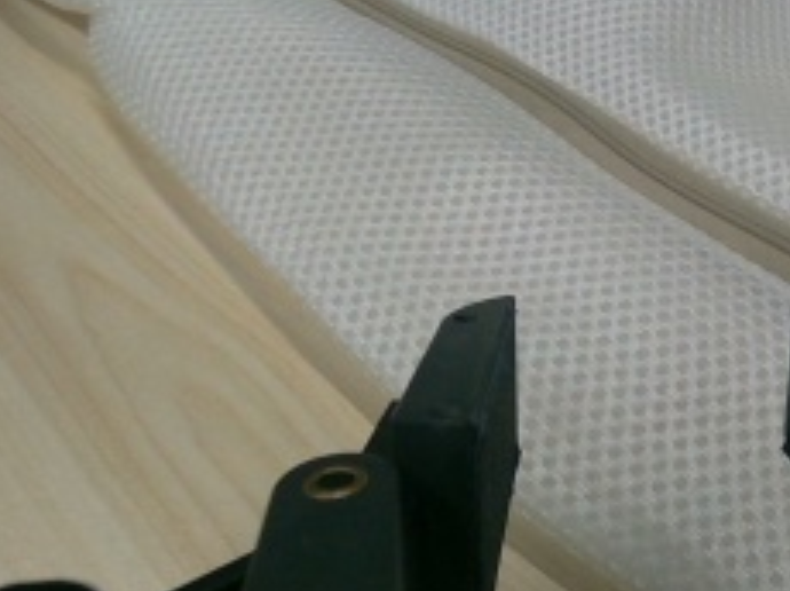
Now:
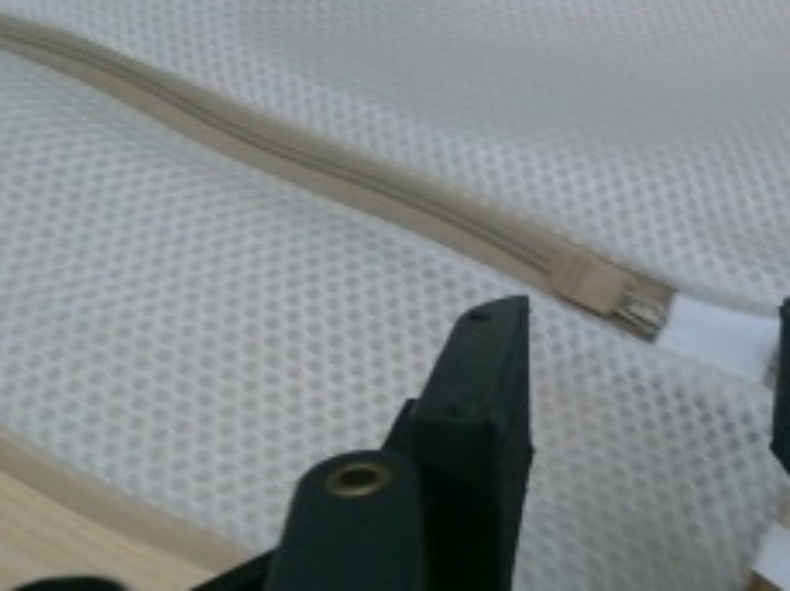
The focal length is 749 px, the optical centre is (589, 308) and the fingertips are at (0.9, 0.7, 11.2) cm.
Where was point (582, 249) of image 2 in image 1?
out of view
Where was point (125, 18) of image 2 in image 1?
[545, 38]
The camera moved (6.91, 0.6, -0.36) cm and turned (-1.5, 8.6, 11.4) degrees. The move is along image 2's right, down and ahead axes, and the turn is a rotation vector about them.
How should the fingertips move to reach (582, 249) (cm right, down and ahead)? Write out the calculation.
In image 1: out of view, so can't triangulate
Depth by eye ≈ 17.3 cm
Right of the camera = (x - centre x) · depth / focal length = (582 - 589) · 17.3 / 749 = -0.2 cm
Down from the camera = (y - centre y) · depth / focal length = (249 - 308) · 17.3 / 749 = -1.4 cm
Offset = (right, down, depth) - fingertips = (-0.2, -1.4, 17.3) - (0.9, 0.7, 11.2) = (-1.1, -2.1, 6.1) cm
Between the fingers? no
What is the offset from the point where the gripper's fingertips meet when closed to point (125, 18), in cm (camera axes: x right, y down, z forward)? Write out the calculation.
In image 1: (545, 38)
Lens distortion: small
With the camera's turn undone = (545, 38) rotated by (1.5, -8.6, -11.4) degrees = (373, 34)
Shift in x = 373 - 125 = 248 px
Pixels from centre = 373 - 589 = -216 px
Depth = (focal length · move right - pixels from centre · move ahead) / shift = (749 · 6.91 - (-216) · (-0.36)) / 248 = (5175.59 - 77.76) / 248 = 5097.83 / 248 = 20.6 cm
Right of the camera = (x - centre x) · depth / focal length = (125 - 589) · 20.6 / 749 = -12.8 cm
Down from the camera = (y - centre y) · depth / focal length = (18 - 308) · 20.6 / 749 = -8.0 cm
Offset = (right, down, depth) - fingertips = (-12.8, -8.0, 20.6) - (0.9, 0.7, 11.2) = (-13.7, -8.7, 9.4) cm
Between the fingers? no
